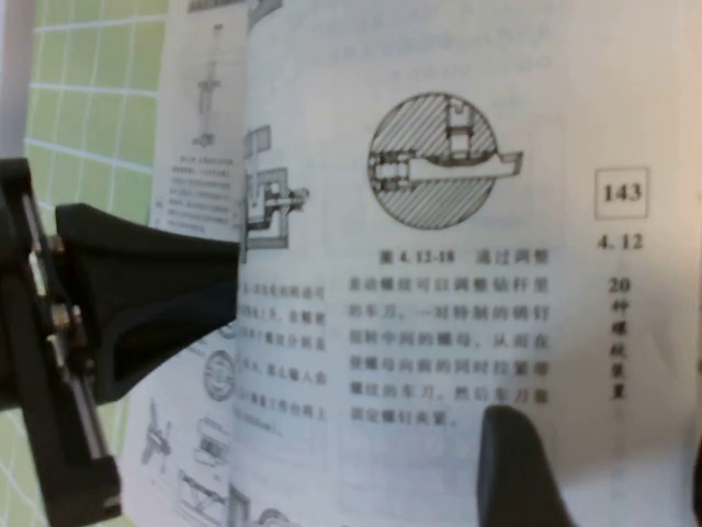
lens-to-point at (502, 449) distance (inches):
3.8
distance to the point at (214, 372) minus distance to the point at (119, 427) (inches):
-2.6
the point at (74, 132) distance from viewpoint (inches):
16.2
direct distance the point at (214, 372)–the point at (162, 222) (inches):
3.5
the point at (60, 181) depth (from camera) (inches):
16.7
